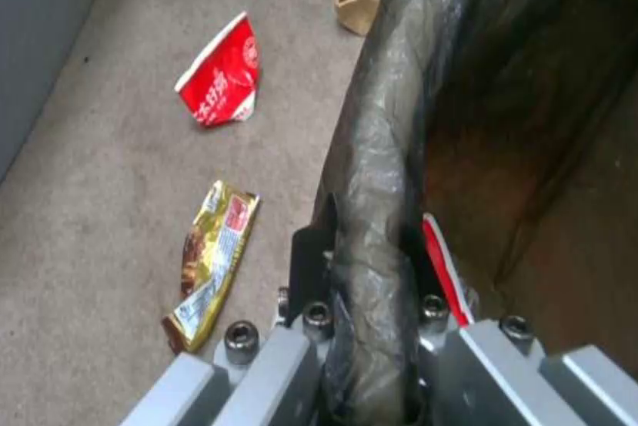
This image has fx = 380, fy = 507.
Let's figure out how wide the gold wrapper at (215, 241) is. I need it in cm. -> Approximately 6.4 cm.
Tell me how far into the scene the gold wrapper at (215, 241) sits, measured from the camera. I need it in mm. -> About 486 mm.
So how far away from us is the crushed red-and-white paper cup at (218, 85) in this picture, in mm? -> Approximately 605 mm.
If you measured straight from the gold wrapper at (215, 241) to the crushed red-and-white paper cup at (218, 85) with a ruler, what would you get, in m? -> Best guess: 0.219 m.
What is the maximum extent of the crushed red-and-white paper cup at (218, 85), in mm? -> It comes to about 145 mm.
